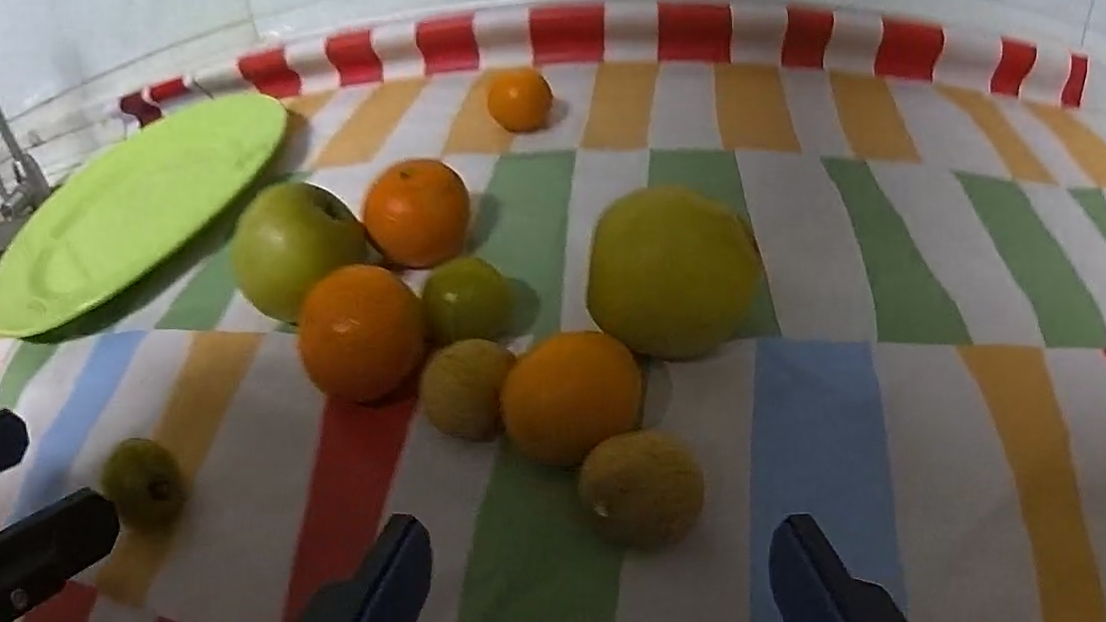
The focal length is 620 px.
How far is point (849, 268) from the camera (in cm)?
20.8
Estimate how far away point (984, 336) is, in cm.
18.3
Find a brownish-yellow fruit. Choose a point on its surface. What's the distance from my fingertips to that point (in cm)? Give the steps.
Where the fingertips would meet: pixel (605, 526), depth ≈ 12.9 cm
Brownish-yellow fruit: pixel (461, 384), depth ≈ 15.7 cm
Forward = object depth − fingertip depth = 15.7 − 12.9 = 2.8 cm
Right of the fingertips ≈ -3.7 cm
Down from the fingertips ≈ -2.9 cm
Distance = √(forward² + right² + down²) = √(2.8² + (-3.7)² + (-2.9)²) = 5.5 cm
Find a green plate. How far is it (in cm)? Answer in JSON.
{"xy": [140, 199], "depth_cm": 28.6}
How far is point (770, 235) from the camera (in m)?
0.222
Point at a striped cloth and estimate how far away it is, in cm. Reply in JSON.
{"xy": [1026, 379], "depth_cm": 16.9}
